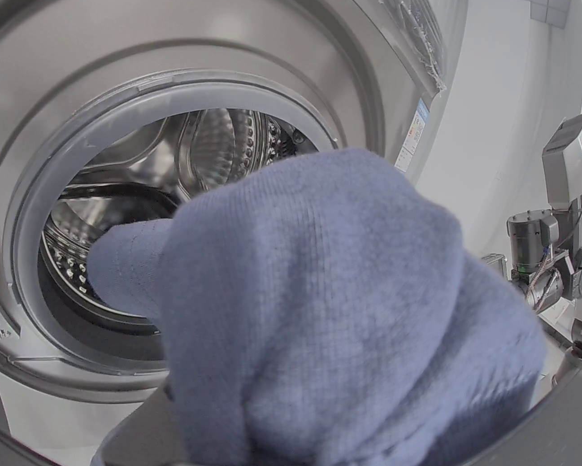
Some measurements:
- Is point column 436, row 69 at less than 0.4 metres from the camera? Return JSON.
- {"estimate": true}
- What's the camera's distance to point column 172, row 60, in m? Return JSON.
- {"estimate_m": 0.086}
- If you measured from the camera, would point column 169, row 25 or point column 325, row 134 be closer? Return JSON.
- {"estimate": "point column 169, row 25"}
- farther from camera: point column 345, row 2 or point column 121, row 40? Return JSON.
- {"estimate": "point column 345, row 2"}
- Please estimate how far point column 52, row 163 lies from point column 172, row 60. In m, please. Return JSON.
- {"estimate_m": 0.079}
